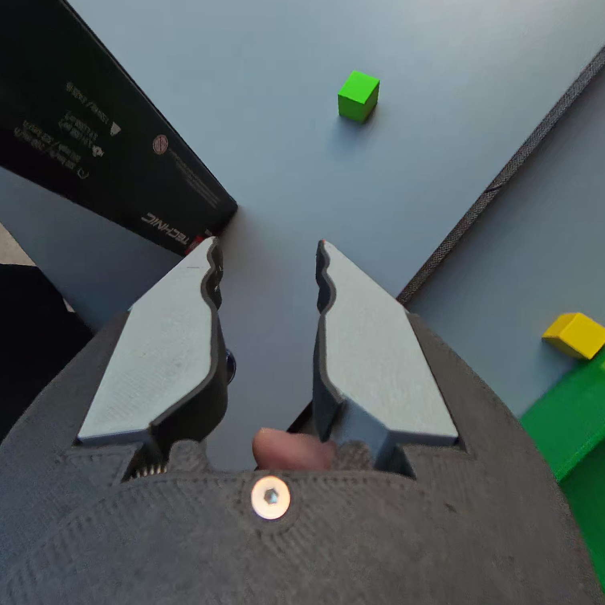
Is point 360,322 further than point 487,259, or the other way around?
point 487,259

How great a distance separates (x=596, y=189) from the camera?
306 mm

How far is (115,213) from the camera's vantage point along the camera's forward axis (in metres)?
0.18

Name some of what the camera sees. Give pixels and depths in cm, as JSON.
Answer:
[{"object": "yellow block", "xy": [576, 334], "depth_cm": 27.7}, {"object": "green cube", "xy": [358, 96], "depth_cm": 25.9}, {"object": "bare table", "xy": [259, 15], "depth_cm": 31.6}]

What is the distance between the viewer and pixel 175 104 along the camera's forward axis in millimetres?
318

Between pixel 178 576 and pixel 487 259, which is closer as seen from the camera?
pixel 178 576

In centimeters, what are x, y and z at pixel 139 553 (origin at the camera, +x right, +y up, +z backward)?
(-2.3, -3.4, -4.5)

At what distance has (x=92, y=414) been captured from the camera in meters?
0.06

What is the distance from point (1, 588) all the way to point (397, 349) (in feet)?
0.27

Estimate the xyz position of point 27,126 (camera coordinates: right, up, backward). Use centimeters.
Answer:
(-11.5, 7.3, -11.7)

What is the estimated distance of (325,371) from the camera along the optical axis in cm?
7.8

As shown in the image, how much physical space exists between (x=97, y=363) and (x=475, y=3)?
40.1 cm

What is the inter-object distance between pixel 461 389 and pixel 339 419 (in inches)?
1.10

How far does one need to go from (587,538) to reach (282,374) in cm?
25.7

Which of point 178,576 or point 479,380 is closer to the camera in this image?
point 178,576

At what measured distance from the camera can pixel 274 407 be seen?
265mm

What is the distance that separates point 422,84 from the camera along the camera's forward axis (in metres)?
0.28

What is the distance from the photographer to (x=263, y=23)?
31.4cm
